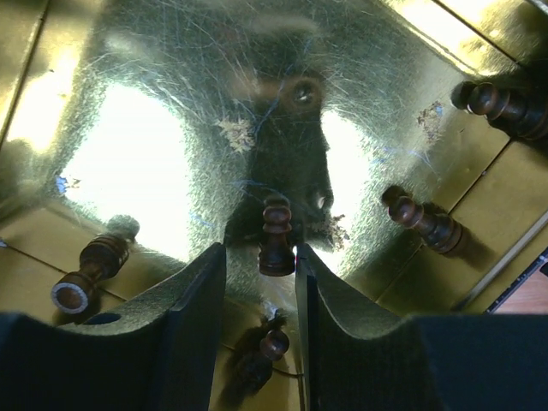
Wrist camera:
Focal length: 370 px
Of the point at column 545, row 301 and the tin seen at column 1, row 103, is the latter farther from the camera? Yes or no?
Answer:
No
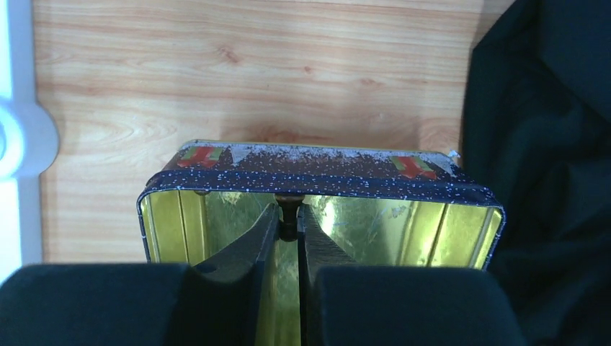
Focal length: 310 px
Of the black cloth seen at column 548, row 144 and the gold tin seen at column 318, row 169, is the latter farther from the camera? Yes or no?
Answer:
No
